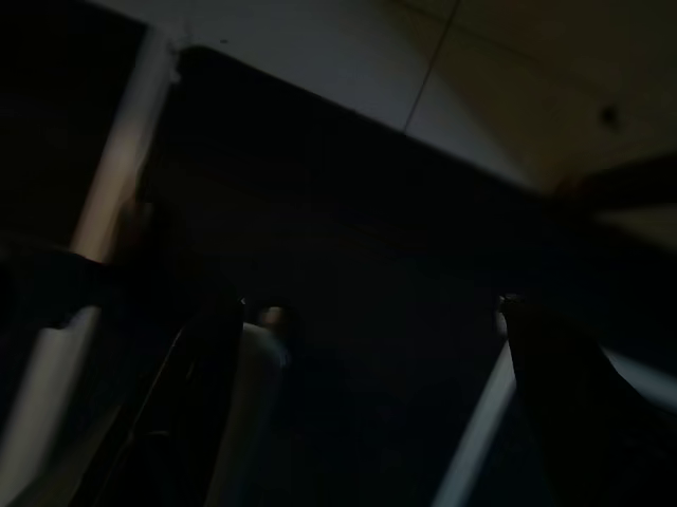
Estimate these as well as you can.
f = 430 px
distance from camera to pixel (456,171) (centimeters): 67.2
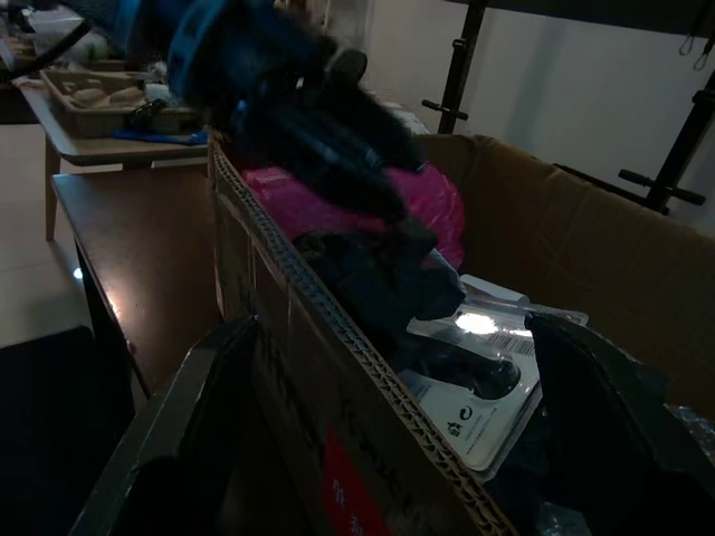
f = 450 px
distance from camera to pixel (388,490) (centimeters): 14.4
